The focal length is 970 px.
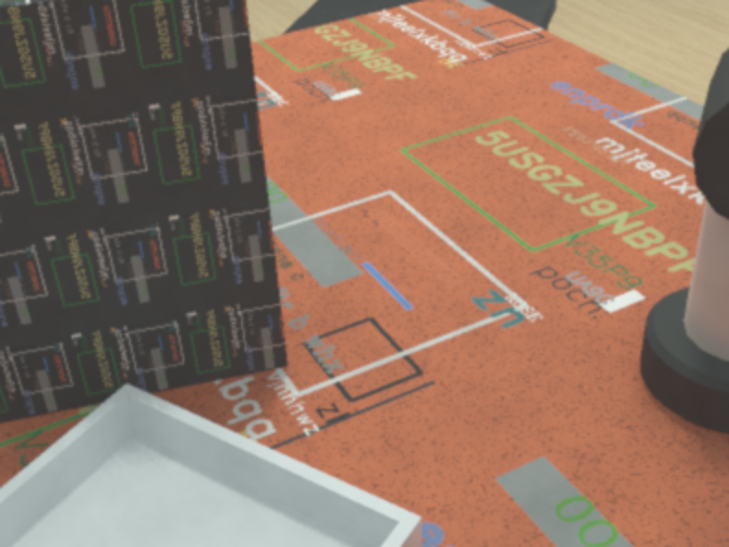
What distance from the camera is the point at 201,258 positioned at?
1.685 feet

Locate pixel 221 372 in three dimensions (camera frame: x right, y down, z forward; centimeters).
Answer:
(-8.3, 5.8, 56.0)

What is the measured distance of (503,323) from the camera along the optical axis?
596mm

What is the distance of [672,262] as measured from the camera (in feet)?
2.10

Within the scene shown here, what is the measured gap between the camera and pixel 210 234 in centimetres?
50.7

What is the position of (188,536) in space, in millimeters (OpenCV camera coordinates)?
(-85, 127, 465)

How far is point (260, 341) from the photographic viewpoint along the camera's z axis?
0.55 metres

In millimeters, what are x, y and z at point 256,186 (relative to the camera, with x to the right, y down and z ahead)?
(-56, -45, 498)

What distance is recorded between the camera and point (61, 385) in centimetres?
53.6

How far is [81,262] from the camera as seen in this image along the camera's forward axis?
0.50 metres

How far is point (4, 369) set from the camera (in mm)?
520

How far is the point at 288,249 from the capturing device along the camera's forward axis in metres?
0.67
